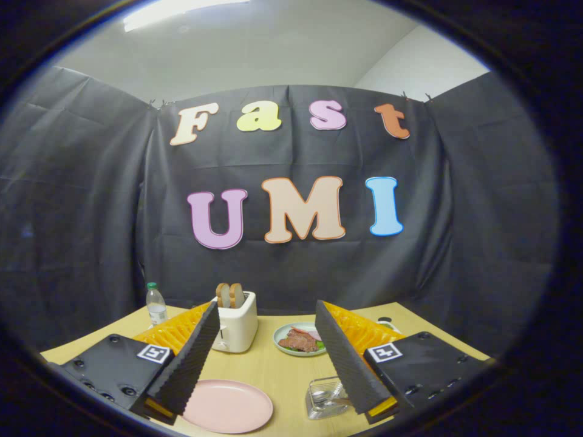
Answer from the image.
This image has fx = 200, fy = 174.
the white toaster at pixel (235, 327) distance to camera = 424 mm
pixel (428, 175) depth value = 836 mm
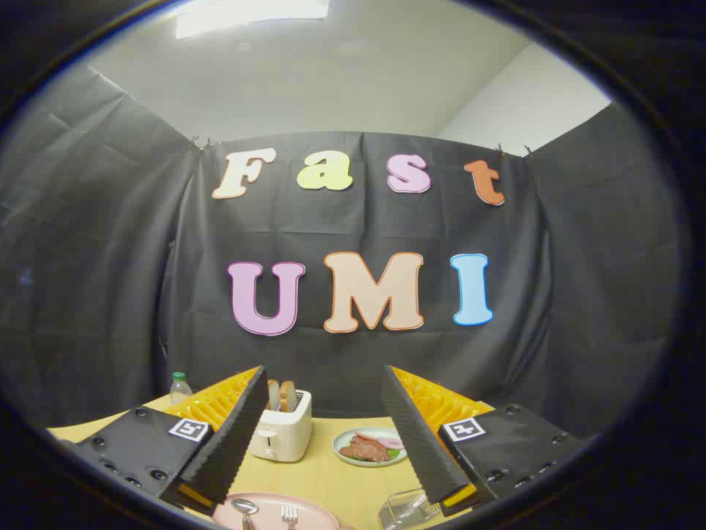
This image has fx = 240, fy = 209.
the small bottle at pixel (179, 387) distance to camera = 369 mm
pixel (273, 312) depth value = 801 mm
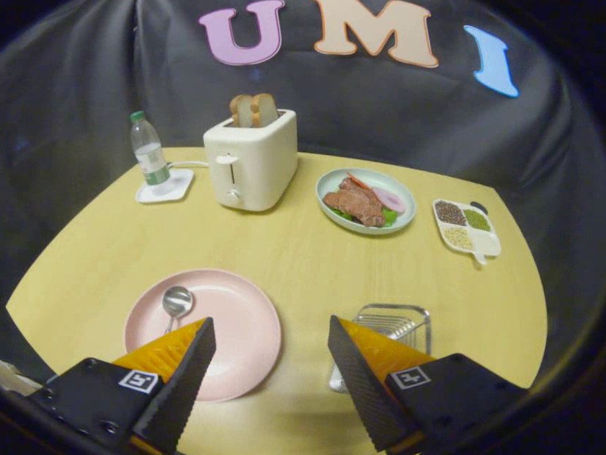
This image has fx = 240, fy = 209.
the spoon at pixel (176, 303) distance to camera = 270 mm
pixel (128, 94) depth value = 579 mm
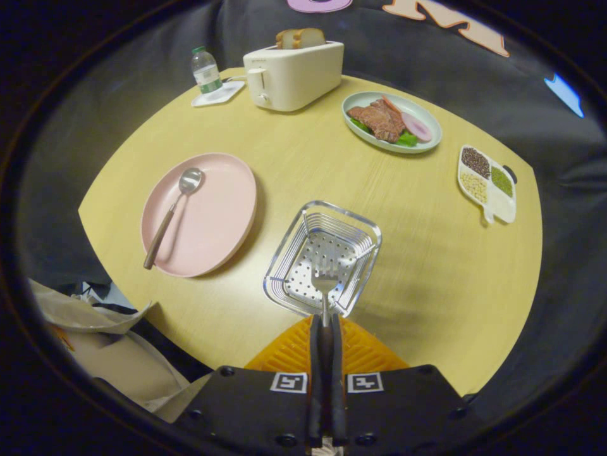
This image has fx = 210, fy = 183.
the yellow table at pixel (425, 253) distance to camera = 258 mm
pixel (318, 232) depth value = 274 mm
